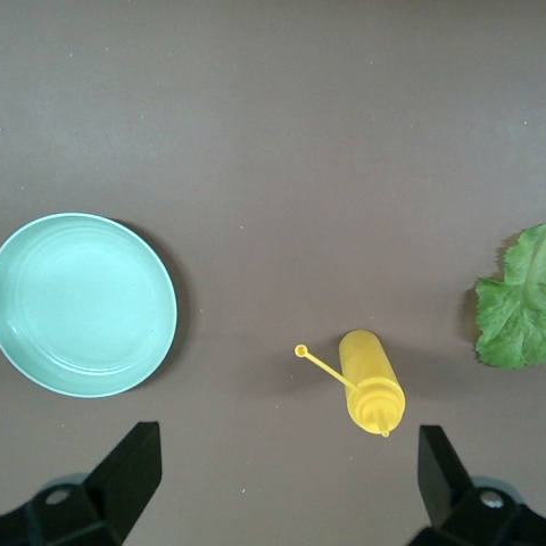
Sighting down the gripper, is the yellow squeeze bottle at (377,398) within 0.04 meters of that line? (yes/no) no
can u tell if the mint-green plate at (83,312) is left or right of gripper left
Along the direction of approach, how far does the mint-green plate lie ahead of the tips (m)? Just the number. 0.316
The gripper tips — how far from the leaf (m)? Just the number. 0.389
